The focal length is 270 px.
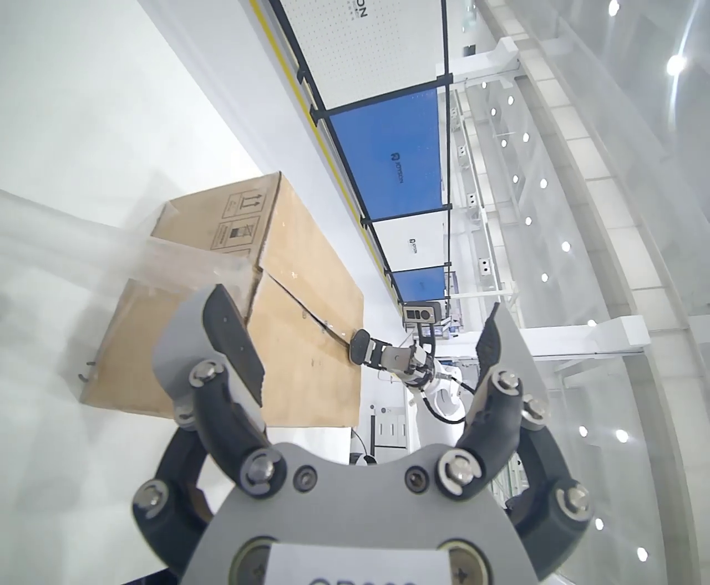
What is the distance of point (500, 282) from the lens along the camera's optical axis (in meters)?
6.224

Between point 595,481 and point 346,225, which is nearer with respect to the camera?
point 346,225

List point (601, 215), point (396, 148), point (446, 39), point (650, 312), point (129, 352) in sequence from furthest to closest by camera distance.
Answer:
point (601, 215) > point (650, 312) > point (396, 148) > point (446, 39) > point (129, 352)

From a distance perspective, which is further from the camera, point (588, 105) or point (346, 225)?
point (588, 105)

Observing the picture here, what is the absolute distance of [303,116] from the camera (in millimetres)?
2094

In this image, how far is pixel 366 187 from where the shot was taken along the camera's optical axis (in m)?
3.033

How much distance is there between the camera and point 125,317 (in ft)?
0.800

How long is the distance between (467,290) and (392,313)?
7.404ft

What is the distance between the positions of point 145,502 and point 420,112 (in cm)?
275.4

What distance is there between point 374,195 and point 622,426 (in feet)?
17.910

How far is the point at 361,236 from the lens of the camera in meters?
3.452

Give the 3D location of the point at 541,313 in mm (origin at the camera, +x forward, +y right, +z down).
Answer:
(5677, 3897, 451)

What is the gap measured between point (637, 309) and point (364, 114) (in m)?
4.613

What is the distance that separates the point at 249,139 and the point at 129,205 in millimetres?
1450

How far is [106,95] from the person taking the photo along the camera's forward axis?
252mm

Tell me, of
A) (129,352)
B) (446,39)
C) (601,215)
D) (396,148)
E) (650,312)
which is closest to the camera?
(129,352)

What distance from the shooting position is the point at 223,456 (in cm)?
6.3

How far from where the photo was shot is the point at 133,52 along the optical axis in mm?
277

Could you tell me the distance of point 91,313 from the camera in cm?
23.6

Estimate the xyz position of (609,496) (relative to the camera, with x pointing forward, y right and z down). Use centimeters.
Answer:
(412.3, 429.8, 356.0)

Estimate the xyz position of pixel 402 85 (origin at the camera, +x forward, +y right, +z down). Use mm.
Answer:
(2045, 315, -1648)

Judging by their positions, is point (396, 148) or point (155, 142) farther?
point (396, 148)

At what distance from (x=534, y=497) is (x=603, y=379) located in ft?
21.075
